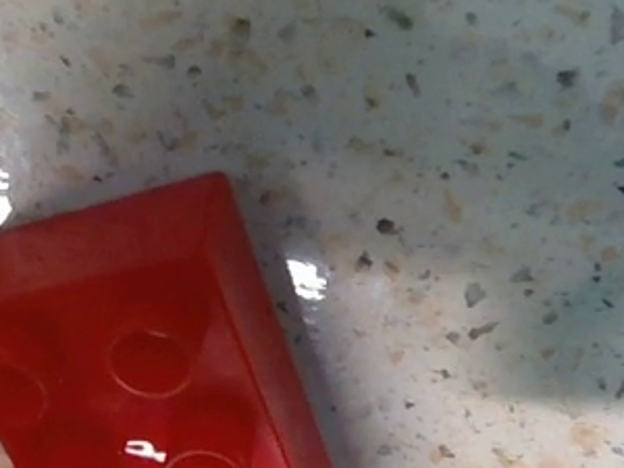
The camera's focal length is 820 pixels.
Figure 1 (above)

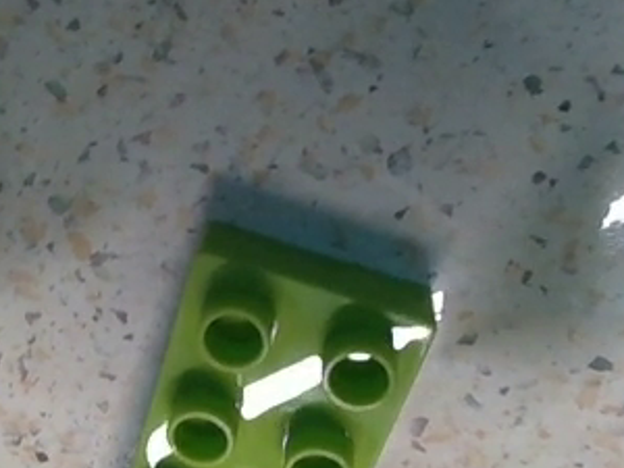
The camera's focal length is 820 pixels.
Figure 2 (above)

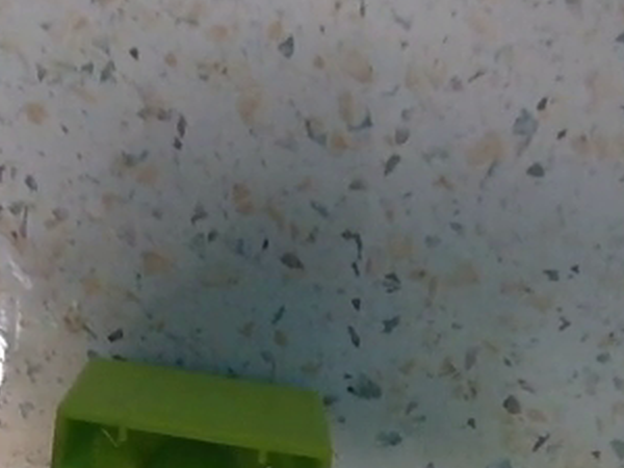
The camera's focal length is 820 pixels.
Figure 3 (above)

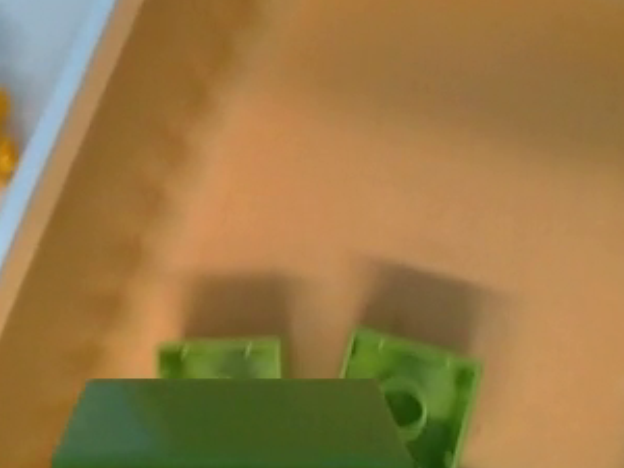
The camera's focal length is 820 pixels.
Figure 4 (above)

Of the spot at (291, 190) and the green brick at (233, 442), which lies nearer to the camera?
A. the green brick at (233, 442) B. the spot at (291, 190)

A

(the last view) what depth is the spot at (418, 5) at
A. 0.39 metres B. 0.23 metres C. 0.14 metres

B

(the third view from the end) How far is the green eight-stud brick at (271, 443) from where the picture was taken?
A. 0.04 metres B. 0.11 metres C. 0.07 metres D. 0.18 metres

B

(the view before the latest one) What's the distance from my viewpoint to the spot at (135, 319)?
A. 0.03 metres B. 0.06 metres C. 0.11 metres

C

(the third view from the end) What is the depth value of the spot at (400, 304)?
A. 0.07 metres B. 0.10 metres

B

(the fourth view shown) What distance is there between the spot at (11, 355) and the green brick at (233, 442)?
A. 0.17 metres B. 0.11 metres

B

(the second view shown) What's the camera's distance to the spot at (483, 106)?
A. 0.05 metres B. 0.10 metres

B

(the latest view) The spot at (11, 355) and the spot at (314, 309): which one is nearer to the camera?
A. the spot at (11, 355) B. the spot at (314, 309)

A

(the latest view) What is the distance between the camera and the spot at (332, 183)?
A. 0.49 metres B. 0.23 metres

B

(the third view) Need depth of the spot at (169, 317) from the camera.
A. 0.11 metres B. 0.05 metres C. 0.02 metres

A

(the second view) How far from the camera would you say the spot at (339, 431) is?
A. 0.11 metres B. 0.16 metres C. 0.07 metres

A

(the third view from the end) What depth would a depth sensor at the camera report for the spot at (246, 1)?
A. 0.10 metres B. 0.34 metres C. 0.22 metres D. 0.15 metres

A

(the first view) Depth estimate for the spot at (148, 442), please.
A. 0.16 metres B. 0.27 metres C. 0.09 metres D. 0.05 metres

C

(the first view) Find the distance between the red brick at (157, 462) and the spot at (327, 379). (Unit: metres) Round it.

0.03 metres.

